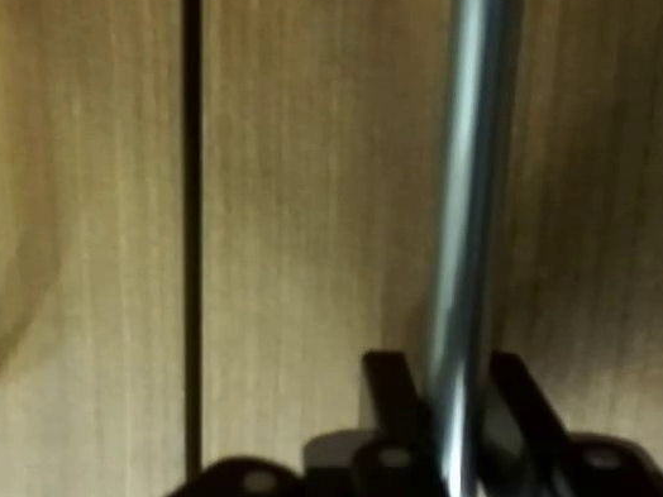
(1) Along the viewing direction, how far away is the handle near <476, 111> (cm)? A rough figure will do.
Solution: Roughly 15 cm.
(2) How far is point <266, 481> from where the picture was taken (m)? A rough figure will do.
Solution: Estimated at 0.11 m.
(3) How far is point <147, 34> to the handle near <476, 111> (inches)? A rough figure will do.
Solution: approx 3 in
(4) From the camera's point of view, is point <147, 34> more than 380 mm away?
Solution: Nope
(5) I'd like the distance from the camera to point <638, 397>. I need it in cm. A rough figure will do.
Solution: That's 17 cm.
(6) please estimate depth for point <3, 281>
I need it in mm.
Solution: Somewhere near 194 mm.
